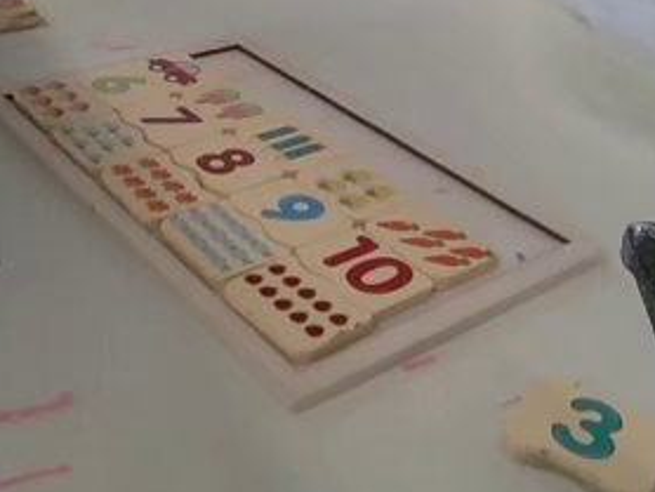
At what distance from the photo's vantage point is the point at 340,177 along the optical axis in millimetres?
320

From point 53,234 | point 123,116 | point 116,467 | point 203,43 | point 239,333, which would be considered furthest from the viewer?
point 203,43

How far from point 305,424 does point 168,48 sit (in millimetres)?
235

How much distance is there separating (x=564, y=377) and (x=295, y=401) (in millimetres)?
74

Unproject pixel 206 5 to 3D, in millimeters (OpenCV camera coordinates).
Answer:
(-61, -121, 455)

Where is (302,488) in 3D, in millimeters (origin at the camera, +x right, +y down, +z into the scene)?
(-6, 55, 212)

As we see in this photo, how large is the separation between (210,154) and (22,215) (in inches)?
2.79

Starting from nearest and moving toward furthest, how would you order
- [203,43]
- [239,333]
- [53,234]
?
1. [239,333]
2. [53,234]
3. [203,43]

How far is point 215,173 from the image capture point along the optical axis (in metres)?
0.314

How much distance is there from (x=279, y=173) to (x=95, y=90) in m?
0.091

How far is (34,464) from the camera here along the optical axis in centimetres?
20.7

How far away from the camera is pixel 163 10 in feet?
1.469

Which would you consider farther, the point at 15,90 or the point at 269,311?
the point at 15,90

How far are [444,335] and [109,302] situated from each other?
94 mm

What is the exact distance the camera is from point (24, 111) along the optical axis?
0.342 m

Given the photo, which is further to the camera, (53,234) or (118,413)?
(53,234)

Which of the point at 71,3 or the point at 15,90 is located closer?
the point at 15,90

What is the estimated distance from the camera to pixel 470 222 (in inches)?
12.32

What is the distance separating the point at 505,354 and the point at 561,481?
1.75 inches

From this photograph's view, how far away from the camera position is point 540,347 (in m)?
0.264

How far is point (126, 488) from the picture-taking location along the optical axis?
0.205 m

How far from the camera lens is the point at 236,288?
0.865 feet

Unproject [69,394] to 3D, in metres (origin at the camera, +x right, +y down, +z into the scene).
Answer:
(-0.065, 0.037, 0.227)
